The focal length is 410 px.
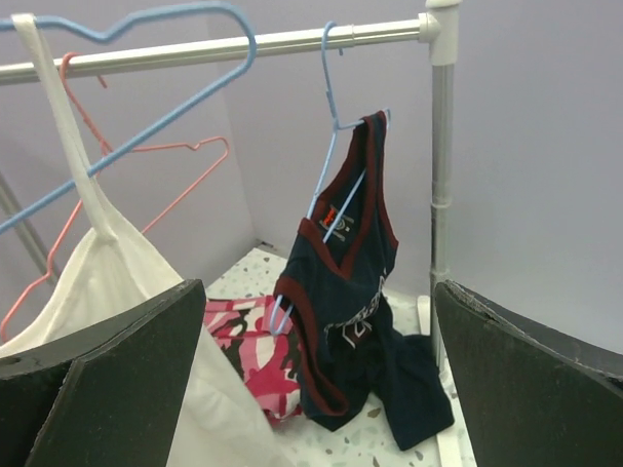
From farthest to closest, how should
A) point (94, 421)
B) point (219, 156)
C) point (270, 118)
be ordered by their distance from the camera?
point (219, 156)
point (270, 118)
point (94, 421)

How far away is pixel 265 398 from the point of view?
625 millimetres

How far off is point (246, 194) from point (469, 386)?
37.36 inches

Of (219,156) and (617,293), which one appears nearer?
(617,293)

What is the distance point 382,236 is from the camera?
0.63 m

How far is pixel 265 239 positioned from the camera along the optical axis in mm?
1081

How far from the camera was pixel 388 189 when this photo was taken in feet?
2.48

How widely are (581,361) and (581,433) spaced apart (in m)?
0.01

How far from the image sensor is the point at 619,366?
0.224 feet

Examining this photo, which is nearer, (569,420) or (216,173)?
(569,420)

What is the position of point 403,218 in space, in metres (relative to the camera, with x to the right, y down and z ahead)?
(0.177, -0.029, 0.771)

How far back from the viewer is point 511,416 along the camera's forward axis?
0.09m

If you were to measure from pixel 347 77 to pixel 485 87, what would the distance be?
0.23m

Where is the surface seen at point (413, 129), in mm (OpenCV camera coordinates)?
(167, -171, 664)

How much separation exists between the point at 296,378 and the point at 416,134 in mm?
442

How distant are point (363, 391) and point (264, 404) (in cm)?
16.2

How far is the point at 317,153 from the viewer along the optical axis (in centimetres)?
81.3

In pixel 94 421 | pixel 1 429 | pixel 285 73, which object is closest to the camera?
pixel 1 429

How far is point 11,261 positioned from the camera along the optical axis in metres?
0.64

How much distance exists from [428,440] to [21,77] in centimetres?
69.3

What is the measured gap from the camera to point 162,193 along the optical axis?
830 millimetres

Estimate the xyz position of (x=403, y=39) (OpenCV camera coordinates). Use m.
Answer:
(0.086, -0.182, 0.377)

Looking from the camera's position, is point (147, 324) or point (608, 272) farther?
point (608, 272)
